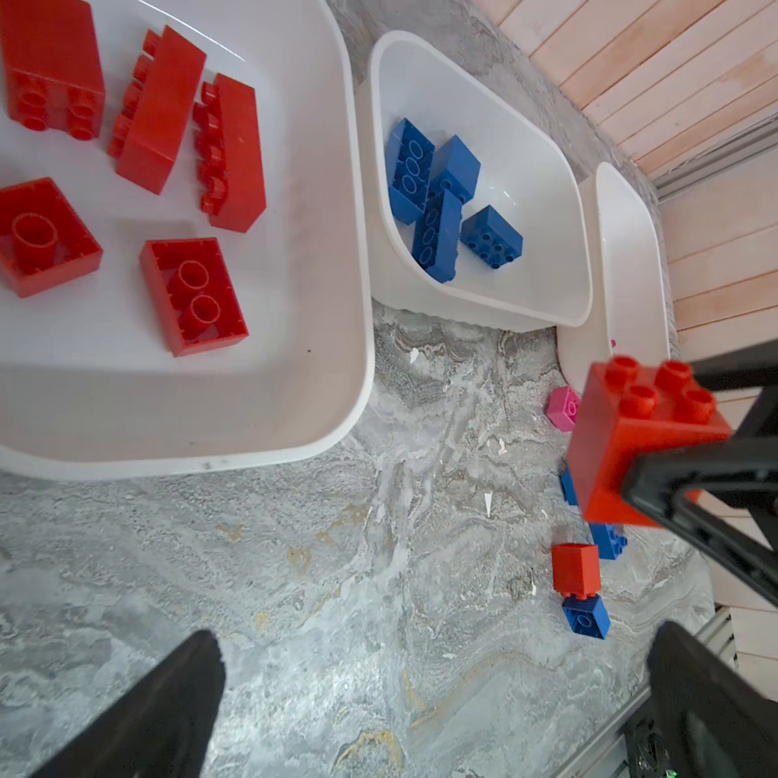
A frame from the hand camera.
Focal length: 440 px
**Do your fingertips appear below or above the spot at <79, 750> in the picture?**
above

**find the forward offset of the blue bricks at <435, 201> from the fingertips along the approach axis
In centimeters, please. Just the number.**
30.5

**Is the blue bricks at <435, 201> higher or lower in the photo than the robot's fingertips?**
higher

